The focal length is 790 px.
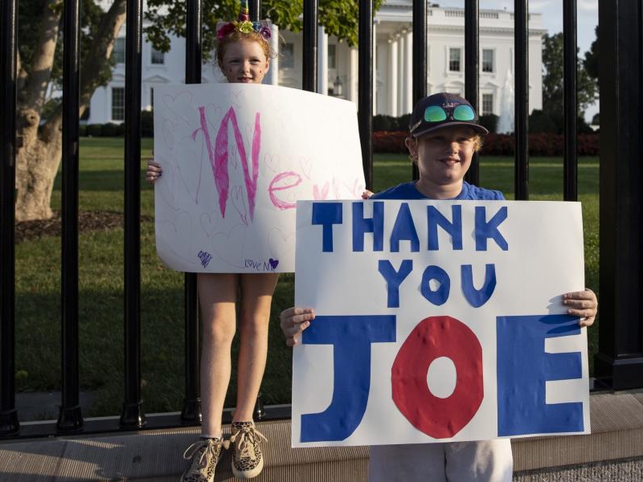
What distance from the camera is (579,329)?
86.6 inches

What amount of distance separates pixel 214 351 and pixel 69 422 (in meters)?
0.55

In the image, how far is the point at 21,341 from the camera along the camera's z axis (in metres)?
4.81

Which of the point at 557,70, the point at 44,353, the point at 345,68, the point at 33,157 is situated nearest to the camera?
the point at 44,353

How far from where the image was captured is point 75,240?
8.76 feet

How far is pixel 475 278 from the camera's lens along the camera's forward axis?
2.18 metres

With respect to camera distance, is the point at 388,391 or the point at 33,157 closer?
the point at 388,391

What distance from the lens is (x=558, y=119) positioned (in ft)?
101

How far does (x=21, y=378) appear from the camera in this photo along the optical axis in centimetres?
411

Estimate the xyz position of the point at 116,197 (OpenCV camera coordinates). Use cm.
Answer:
(-315, -67, 1224)

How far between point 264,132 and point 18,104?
331 inches

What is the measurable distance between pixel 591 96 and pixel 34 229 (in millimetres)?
63658

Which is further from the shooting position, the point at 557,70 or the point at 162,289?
the point at 557,70

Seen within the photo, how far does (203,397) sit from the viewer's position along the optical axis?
261cm

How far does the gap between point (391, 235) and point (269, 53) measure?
3.18 feet

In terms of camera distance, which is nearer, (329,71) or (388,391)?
(388,391)

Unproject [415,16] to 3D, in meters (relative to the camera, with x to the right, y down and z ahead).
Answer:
(0.35, -0.82, 2.89)

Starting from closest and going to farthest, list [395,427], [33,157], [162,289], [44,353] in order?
1. [395,427]
2. [44,353]
3. [162,289]
4. [33,157]

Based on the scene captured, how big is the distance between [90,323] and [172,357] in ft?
3.38

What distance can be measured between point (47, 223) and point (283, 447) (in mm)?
7722

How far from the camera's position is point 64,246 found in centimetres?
265

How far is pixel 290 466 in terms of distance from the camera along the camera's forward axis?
255 centimetres

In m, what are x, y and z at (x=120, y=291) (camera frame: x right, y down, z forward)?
(-1.56, 0.39, 6.23)
